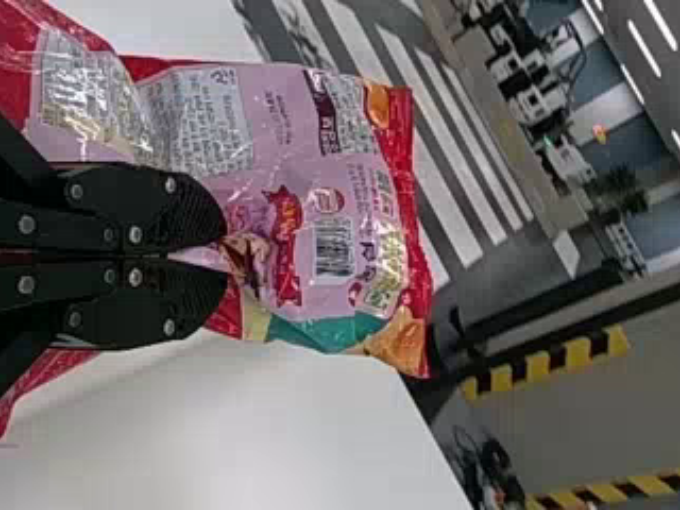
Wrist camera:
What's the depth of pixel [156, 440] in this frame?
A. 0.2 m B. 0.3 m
B. 0.3 m
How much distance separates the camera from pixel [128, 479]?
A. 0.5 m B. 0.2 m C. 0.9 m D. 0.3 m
D. 0.3 m
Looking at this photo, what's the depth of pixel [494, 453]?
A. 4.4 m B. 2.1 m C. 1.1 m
B. 2.1 m
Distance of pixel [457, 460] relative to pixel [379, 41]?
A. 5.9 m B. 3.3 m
B. 3.3 m
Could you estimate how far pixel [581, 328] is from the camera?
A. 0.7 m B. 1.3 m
B. 1.3 m
